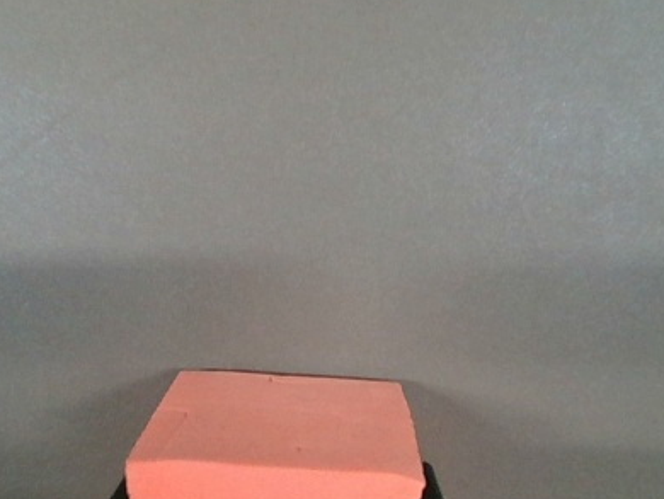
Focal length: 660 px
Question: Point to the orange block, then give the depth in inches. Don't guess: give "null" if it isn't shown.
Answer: 273,494, 5.2 in

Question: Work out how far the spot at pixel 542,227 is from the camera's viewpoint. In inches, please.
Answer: 7.5

